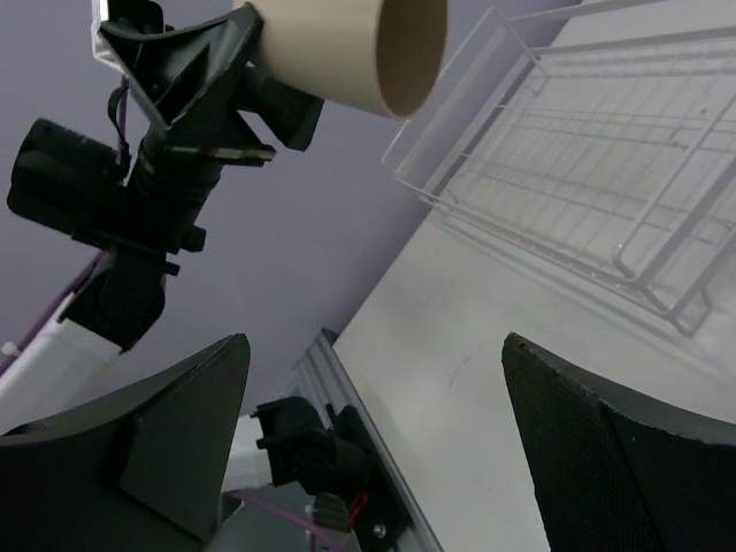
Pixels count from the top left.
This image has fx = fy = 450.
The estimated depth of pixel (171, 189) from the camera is 0.32 metres.
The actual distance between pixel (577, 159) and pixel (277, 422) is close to 0.46 metres.
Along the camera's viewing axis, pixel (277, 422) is 0.49 metres out.
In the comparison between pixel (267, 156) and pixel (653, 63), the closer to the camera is pixel (267, 156).
